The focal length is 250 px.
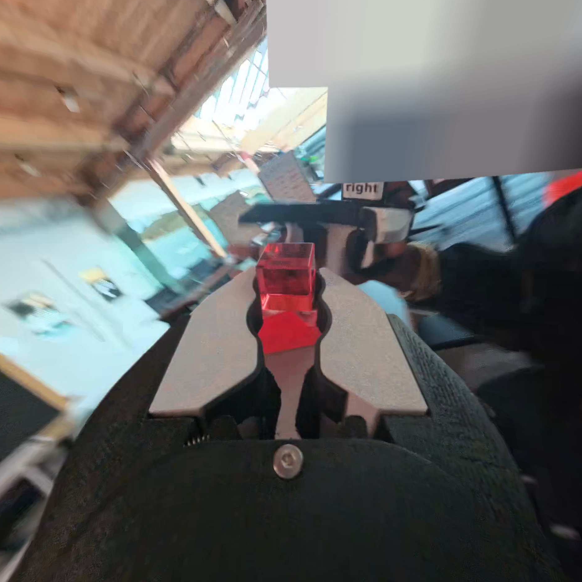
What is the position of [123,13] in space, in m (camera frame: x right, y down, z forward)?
(-1.758, -2.917, 2.591)

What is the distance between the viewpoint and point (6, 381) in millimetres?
458

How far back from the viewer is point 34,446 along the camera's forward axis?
428 mm

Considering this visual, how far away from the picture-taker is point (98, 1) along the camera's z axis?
2.363 metres

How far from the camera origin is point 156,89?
3.481m

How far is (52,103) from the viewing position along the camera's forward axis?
3.027 metres

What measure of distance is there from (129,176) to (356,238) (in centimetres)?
579.7

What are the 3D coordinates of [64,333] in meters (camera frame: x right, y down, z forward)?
(-3.646, 0.675, 4.029)

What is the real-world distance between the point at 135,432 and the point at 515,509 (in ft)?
0.259

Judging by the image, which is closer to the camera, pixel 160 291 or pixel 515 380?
pixel 515 380

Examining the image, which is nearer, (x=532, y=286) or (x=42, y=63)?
(x=532, y=286)

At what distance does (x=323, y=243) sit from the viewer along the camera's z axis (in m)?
0.216

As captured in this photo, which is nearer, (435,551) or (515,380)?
(435,551)

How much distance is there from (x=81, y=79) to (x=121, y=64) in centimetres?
53.0

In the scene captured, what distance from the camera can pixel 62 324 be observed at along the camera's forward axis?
13.323 ft

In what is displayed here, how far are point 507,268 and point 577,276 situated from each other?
72mm

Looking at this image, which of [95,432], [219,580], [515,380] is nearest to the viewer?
[219,580]

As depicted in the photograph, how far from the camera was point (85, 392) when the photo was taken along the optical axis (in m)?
3.961

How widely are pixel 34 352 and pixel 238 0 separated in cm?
553.9

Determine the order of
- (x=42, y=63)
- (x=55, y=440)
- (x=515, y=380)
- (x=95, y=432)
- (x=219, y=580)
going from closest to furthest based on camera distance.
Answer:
(x=219, y=580) → (x=95, y=432) → (x=515, y=380) → (x=55, y=440) → (x=42, y=63)

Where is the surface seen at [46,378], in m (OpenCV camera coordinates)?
(-3.567, 1.259, 3.658)

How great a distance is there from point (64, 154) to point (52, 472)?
507.9cm

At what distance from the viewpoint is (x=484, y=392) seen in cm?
29.4
